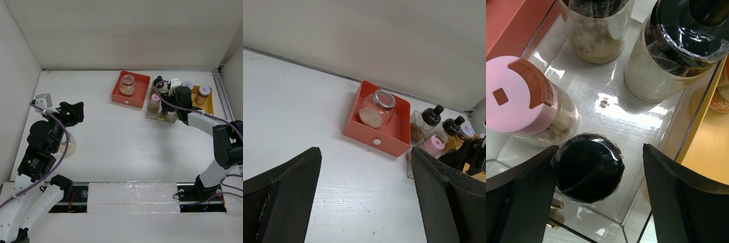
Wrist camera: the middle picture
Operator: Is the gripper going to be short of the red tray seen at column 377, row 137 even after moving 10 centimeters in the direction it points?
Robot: Yes.
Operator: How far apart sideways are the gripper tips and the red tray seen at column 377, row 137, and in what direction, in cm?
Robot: Estimate: 1.8 centimeters right.
